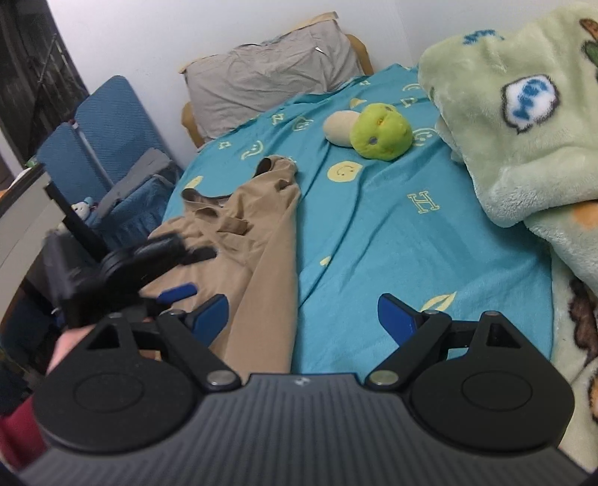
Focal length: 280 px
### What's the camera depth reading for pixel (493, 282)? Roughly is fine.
24 centimeters

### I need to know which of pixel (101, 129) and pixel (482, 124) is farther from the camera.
Pixel (101, 129)

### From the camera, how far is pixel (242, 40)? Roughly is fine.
97 centimeters

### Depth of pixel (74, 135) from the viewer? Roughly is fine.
104 centimeters

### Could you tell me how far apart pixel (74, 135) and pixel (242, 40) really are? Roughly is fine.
101 centimeters

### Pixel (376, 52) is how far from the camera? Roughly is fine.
104 centimeters

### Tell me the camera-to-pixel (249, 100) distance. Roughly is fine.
94 centimeters

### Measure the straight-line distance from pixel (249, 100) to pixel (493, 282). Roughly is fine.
97 centimeters

